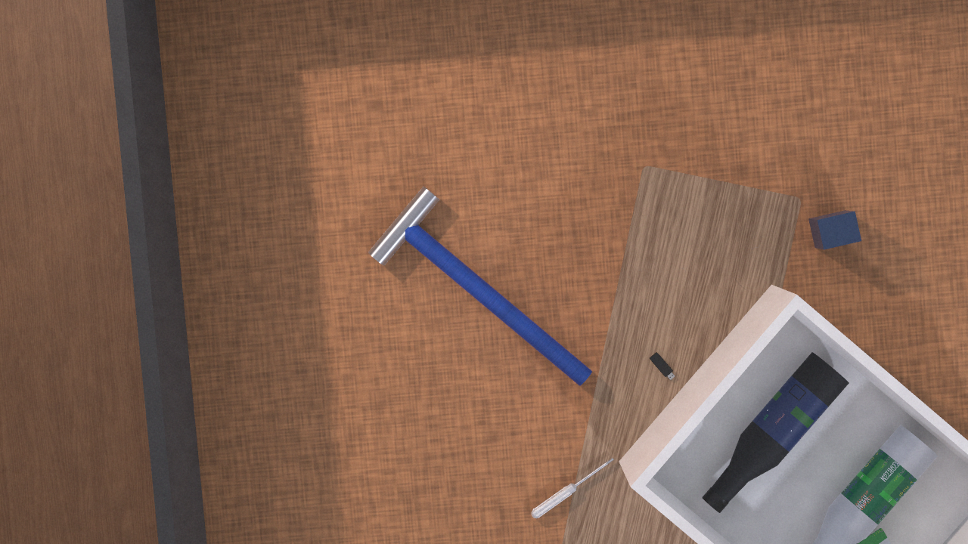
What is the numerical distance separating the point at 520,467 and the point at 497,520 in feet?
0.247

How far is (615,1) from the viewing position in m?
2.052

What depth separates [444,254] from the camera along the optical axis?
2.048m

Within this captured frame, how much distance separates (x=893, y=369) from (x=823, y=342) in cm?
9.7

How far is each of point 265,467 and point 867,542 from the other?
773 millimetres

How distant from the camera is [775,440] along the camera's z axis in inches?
79.59

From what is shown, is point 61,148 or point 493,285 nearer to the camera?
point 493,285

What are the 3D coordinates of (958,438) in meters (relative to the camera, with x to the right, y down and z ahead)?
(0.560, 0.197, 1.913)

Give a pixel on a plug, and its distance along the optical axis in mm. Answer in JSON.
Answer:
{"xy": [662, 366], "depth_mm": 2074}

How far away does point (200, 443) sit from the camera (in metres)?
2.088

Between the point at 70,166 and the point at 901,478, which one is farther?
the point at 70,166

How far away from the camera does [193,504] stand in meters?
2.033

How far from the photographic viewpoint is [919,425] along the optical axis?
2080mm

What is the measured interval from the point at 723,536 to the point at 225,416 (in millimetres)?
660

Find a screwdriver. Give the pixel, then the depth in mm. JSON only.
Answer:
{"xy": [562, 494], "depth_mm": 2078}

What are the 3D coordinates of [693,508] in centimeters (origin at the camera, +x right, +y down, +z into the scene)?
(26.9, 30.6, 208.8)

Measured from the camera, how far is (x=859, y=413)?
2079 mm

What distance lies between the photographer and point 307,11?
80.85 inches

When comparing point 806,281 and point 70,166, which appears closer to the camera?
point 806,281
